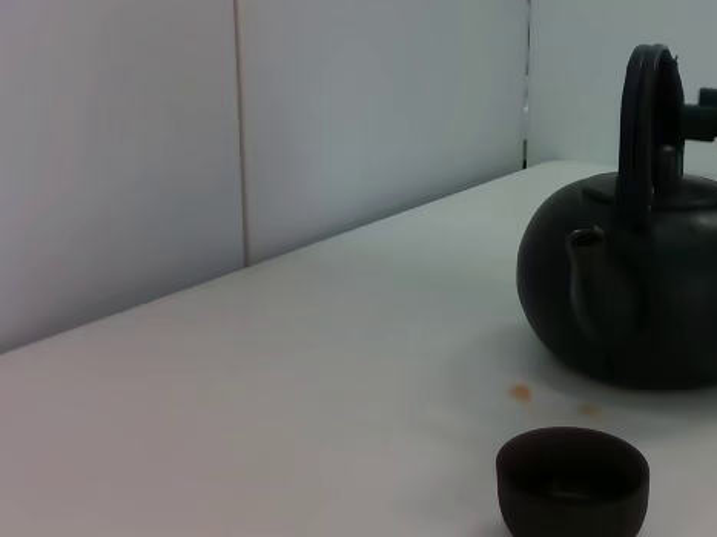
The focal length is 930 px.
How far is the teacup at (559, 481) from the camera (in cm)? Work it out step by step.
Actual span ≈ 4.9 cm
Opposite edges: (496, 481), (648, 481)
Span in the image = 648 − 496 = 152 px
Depth = focal length × actual span / span in the image = 930 × 4.9 / 152 = 30.0 cm
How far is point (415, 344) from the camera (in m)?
0.491
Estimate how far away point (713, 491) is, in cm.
35.4
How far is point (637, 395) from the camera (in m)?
0.434
